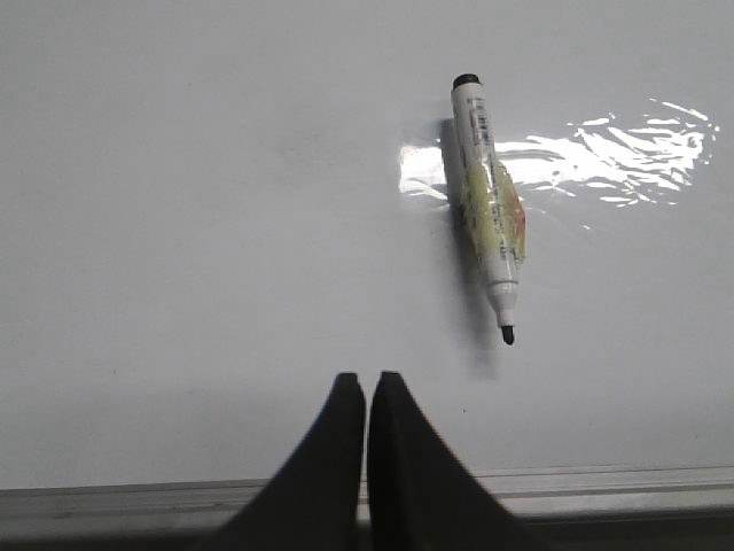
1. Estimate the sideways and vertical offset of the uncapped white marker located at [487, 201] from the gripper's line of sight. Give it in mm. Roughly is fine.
Right: 55 mm, then up: 5 mm
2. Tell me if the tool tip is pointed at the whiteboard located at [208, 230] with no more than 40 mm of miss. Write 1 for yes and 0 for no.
0
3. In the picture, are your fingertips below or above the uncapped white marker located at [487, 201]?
Below
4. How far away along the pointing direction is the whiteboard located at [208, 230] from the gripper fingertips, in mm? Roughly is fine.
Approximately 159 mm
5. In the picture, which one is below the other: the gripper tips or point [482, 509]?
Point [482, 509]
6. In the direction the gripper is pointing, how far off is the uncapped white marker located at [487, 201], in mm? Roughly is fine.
Approximately 144 mm
